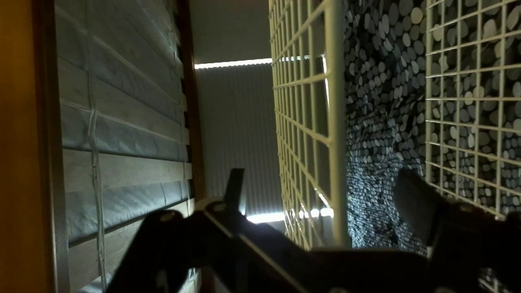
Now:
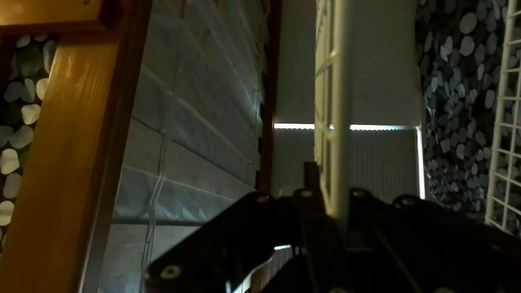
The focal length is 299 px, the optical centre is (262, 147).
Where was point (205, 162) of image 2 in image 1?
[132, 100]
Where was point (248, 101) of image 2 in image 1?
[164, 41]
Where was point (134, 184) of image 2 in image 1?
[70, 116]
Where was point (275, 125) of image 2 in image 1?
[195, 66]
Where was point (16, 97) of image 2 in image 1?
out of view
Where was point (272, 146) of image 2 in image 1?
[196, 86]
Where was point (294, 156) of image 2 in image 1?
[218, 93]
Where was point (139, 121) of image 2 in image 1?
[62, 58]
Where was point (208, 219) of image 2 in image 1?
[145, 153]
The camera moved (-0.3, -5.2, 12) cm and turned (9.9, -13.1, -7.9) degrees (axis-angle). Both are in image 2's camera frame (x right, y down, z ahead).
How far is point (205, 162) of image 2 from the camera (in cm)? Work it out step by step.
In image 1: (132, 100)
Lens distortion: small
Corrected for the turn = (132, 100) rotated by (-9.9, 13.1, 7.9) degrees = (212, 142)
Disparity in y = 142 - 162 = -20 px
Pixels from centre = 142 - 147 = -5 px
Depth = (focal length * move down - pixels from centre * move ahead) / disparity = (299 * (-5.2) - (-5) * 12) / (-20) = (-1554.8 - (-60)) / (-20) = -1494.8 / (-20) = 74.7 cm
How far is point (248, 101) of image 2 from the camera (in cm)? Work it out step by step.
In image 1: (164, 41)
Lens distortion: small
Corrected for the turn = (164, 41) rotated by (-9.9, 13.1, 7.9) degrees = (249, 93)
Disparity in y = 93 - 101 = -8 px, too small to triangulate
Estimated depth ~ 114.1 cm
